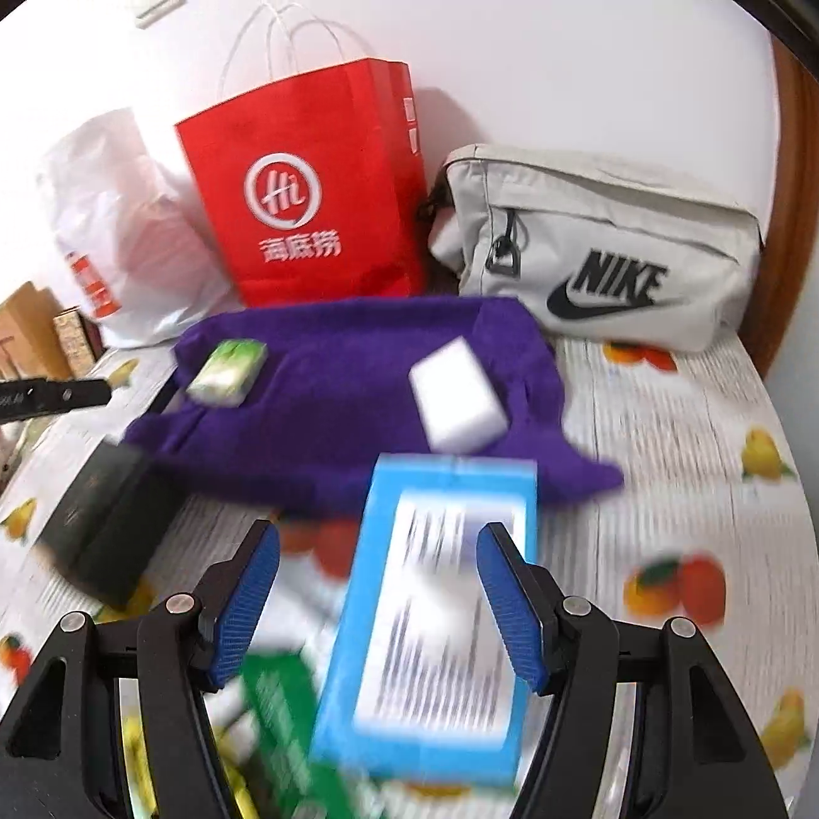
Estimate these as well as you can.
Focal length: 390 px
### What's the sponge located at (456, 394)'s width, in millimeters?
54 millimeters

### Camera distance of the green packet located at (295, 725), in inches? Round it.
Around 6 inches.

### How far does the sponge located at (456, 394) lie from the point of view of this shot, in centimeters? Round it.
Somewhere near 26 centimeters.

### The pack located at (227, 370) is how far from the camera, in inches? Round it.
Close to 14 inches.

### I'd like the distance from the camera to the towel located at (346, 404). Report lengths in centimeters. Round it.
Looks like 32 centimeters.

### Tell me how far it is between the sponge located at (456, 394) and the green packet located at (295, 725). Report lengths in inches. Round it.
Looks like 9 inches.

